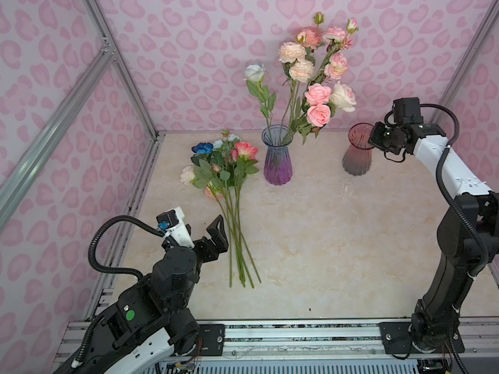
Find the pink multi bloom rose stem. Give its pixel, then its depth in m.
(335, 65), 0.767 m
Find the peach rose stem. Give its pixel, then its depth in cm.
(293, 57), 78.6 cm
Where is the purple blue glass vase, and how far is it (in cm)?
(278, 137), 96.1 cm
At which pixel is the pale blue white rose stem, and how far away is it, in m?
(254, 74), 0.849 m
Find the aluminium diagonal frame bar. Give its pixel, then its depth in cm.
(57, 120), 71.6 cm
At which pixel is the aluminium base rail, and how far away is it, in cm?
(268, 340), 76.5 cm
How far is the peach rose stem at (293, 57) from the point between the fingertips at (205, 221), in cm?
48.5
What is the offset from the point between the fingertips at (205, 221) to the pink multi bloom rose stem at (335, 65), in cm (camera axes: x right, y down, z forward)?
33.0, -39.9, 5.5
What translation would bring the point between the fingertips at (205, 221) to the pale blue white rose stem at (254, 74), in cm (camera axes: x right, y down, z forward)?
11.0, -39.7, 13.8
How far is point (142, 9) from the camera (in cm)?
89.0
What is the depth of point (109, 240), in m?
0.98
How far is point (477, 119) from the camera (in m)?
1.00
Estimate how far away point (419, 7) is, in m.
0.89
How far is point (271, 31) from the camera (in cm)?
94.9
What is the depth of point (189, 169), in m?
1.04
